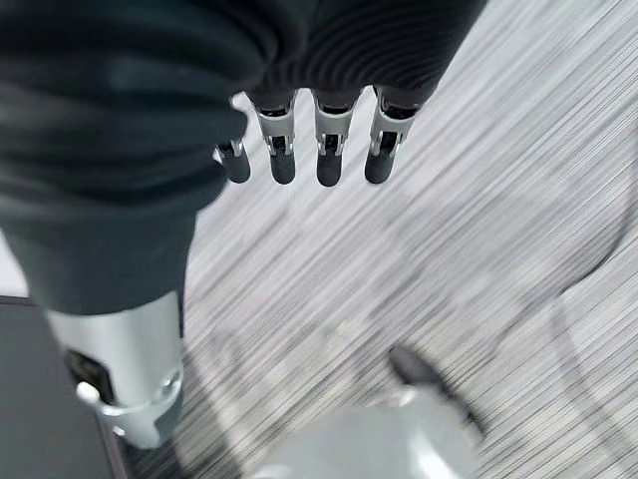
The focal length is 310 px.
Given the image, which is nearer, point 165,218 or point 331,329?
point 165,218

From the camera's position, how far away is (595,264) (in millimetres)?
521

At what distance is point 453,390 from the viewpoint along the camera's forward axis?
54.7cm

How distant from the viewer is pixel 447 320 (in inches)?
22.67

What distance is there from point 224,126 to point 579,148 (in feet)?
2.452

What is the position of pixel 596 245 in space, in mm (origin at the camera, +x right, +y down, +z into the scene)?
(490, -14, 526)

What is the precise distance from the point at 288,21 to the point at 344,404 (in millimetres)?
638

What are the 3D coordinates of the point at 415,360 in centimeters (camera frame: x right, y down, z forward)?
(20.4, 19.5, 57.8)

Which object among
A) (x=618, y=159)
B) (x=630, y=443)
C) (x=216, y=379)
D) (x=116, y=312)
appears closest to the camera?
(x=116, y=312)

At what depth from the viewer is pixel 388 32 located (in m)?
0.076

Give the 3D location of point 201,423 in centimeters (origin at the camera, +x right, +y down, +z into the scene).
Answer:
(-23.0, 38.2, 71.1)

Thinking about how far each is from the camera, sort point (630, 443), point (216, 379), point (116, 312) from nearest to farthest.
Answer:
point (116, 312), point (630, 443), point (216, 379)

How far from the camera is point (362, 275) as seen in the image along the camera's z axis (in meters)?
0.660

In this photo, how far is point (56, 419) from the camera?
19.47 inches

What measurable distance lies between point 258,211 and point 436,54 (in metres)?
0.768

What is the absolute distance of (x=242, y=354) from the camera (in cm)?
72.1

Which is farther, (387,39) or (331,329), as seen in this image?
(331,329)

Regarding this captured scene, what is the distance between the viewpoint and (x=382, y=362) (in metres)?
0.598

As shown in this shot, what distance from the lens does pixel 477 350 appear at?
0.548 m

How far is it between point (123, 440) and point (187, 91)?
72.6 cm

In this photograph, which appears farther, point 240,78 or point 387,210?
point 387,210

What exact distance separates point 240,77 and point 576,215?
68.8 centimetres

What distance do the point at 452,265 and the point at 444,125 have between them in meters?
0.319
